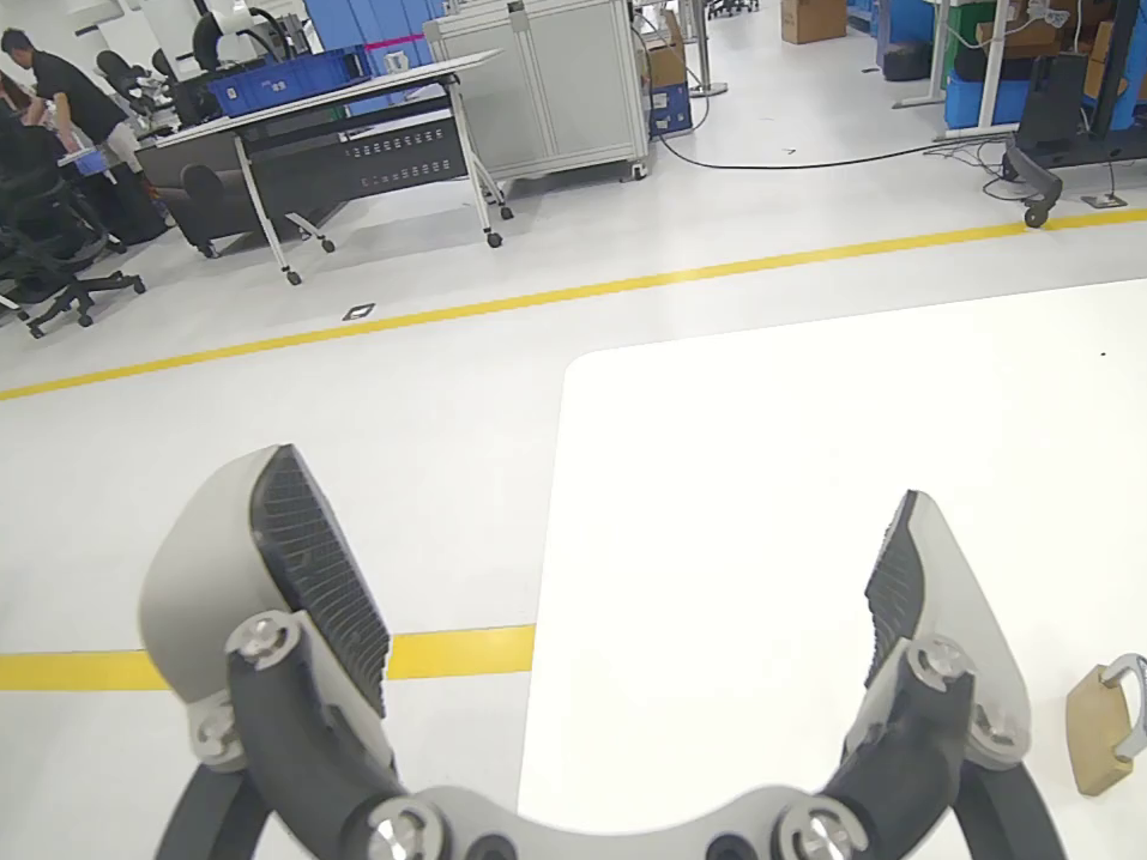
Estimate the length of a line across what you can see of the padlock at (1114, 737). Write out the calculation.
Actual size ≈ 4.8 cm
Endpoints: (1114, 660), (1114, 783)
Size in the image = 783 − 660 = 123 px
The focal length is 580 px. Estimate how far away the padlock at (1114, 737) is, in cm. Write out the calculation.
Distance = focal length × actual size / size in the image = 580 × 4.8 / 123 = 22.6 cm
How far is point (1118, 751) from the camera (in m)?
0.207
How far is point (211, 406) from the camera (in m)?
2.123
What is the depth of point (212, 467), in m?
1.845
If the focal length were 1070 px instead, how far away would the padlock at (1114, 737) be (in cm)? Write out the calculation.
Distance = focal length × actual size / size in the image = 1070 × 4.8 / 123 = 41.8 cm
